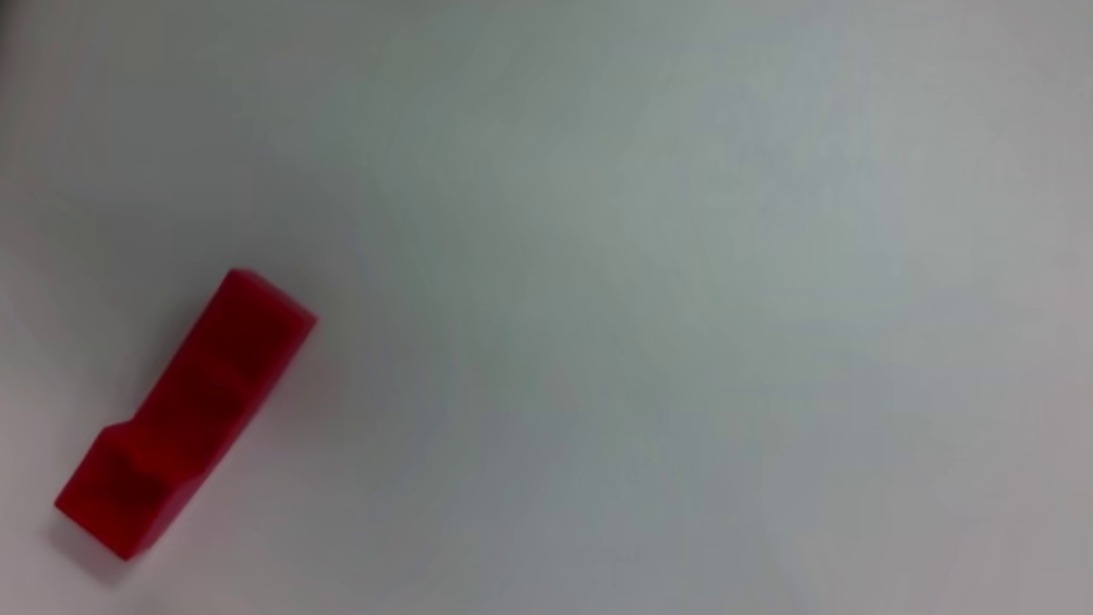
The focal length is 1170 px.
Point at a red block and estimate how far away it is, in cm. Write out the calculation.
Location: (146, 464)
Edge pixels: (92, 533), (282, 293)
Size in the image = sqrt((282 - 92)^2 + (533 - 293)^2) = 306 px
Real size: about 4.9 cm
Distance from the camera = focal length * real size / size in the image = 1170 * 4.9 / 306 = 18.7 cm
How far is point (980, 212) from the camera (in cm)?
21.2
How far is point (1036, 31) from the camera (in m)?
0.220
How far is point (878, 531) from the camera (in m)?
0.198
